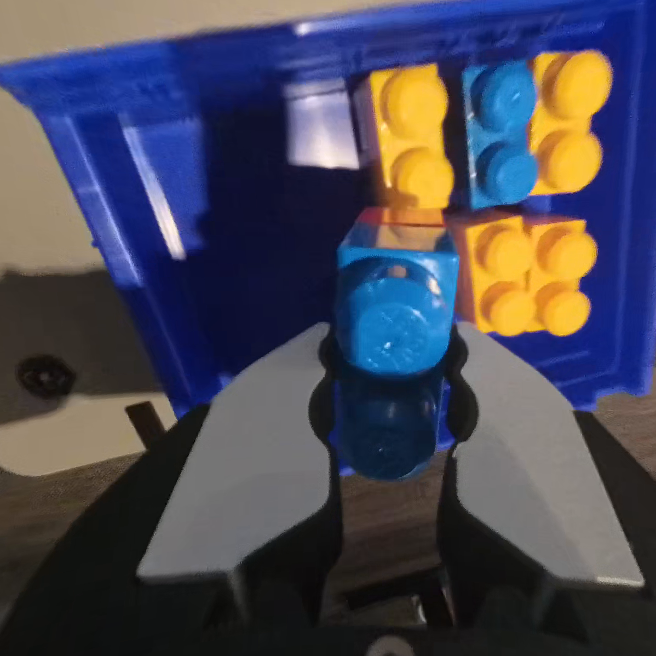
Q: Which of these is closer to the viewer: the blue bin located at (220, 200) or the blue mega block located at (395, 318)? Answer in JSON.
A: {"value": "blue mega block"}
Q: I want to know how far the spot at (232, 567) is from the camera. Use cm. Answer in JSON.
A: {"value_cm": 6.2}
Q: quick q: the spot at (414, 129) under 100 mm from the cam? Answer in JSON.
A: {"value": false}
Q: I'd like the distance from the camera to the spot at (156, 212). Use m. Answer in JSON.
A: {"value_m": 0.297}
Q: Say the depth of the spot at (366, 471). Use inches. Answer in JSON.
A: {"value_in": 4.4}
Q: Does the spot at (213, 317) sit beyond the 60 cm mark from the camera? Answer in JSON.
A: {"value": false}
